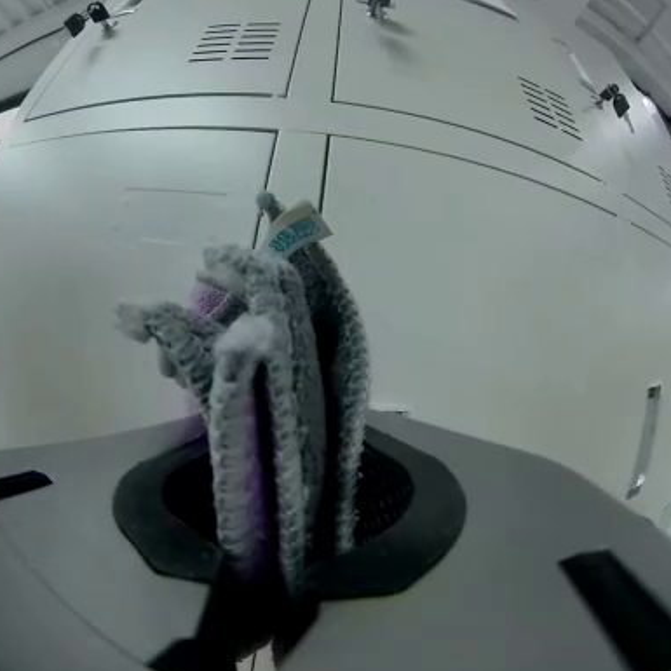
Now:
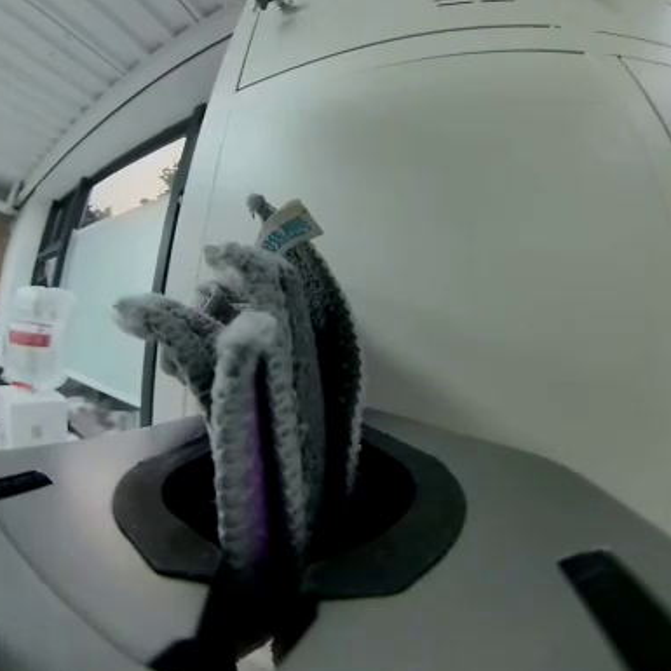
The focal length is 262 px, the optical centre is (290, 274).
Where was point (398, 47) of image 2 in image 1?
[116, 112]
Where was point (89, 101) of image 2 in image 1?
[7, 26]
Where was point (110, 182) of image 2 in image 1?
[3, 118]
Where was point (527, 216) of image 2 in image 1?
[95, 297]
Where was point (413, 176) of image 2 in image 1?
[53, 246]
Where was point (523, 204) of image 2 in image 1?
[97, 286]
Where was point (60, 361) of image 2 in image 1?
out of view
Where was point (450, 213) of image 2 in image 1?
[57, 281]
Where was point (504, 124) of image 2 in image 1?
[123, 212]
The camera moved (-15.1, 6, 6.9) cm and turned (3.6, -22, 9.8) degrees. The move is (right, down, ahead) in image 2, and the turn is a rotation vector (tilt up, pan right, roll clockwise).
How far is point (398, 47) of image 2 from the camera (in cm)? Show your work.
Same point in image 1: (116, 112)
Lens distortion: too large to triangulate
Depth ≈ 13.7 cm
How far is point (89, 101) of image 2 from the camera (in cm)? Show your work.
Same point in image 1: (7, 26)
Lens distortion: too large to triangulate
Depth ≈ 164.3 cm
